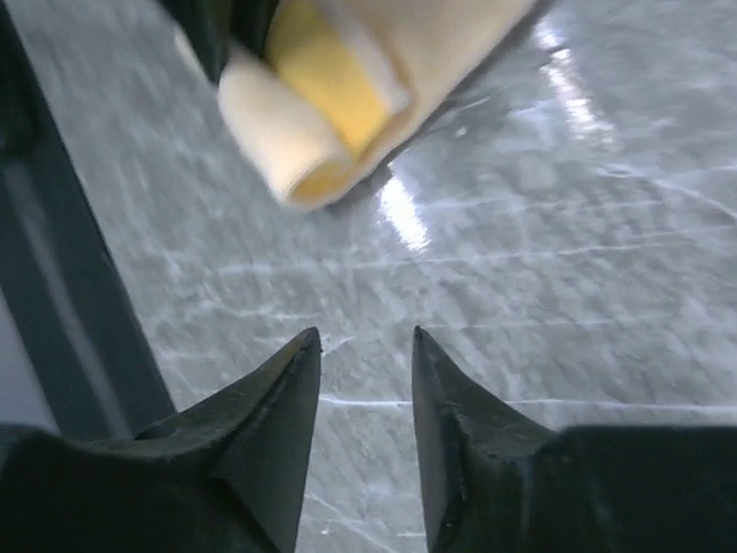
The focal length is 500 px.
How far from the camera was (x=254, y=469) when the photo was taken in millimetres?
81

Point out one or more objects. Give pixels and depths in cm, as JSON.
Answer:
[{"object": "roll", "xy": [348, 79], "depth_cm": 25.4}]

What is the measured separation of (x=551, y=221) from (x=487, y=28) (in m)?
0.100

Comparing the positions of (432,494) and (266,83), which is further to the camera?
(266,83)

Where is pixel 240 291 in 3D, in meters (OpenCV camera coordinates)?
(-0.080, 0.010, 0.318)

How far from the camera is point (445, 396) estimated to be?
0.306 ft

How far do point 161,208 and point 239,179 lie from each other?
0.220 feet

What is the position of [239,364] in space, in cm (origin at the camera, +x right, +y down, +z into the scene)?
(-8.2, 5.6, 32.2)

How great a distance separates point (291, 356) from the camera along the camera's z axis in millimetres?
119

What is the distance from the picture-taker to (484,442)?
0.229 ft

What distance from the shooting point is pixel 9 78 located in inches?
14.91

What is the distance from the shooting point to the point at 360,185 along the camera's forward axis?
0.916ft

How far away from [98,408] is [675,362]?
1.229 ft

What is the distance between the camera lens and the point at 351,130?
0.834ft

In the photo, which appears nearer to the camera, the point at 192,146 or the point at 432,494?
the point at 432,494

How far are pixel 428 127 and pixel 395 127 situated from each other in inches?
0.73

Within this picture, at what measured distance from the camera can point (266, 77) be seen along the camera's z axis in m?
0.266

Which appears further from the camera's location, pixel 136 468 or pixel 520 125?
pixel 520 125
